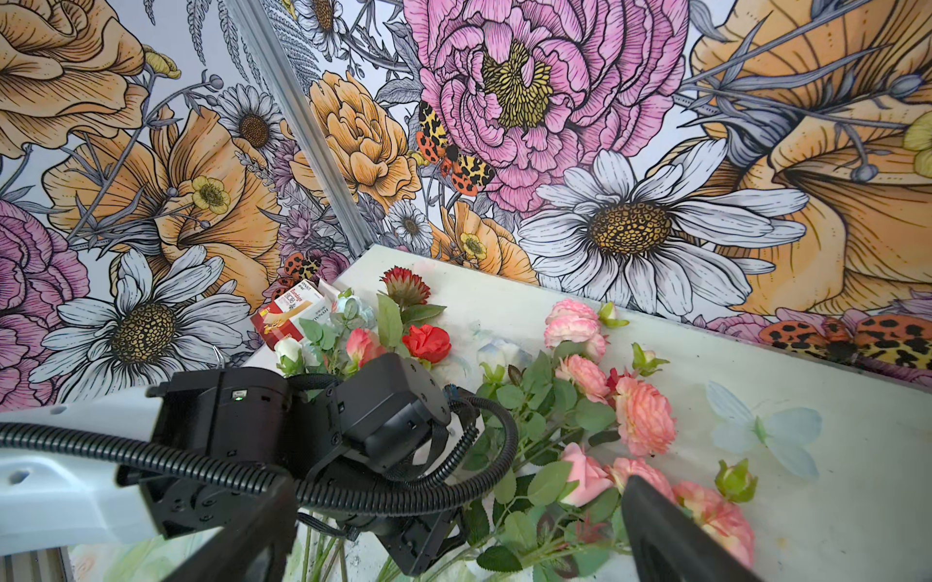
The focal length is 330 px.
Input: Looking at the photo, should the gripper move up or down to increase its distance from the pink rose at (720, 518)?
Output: up
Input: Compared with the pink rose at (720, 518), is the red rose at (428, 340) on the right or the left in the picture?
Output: left
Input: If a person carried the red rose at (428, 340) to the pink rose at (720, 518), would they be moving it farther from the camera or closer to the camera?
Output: closer
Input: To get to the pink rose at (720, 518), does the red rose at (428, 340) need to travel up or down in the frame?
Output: down
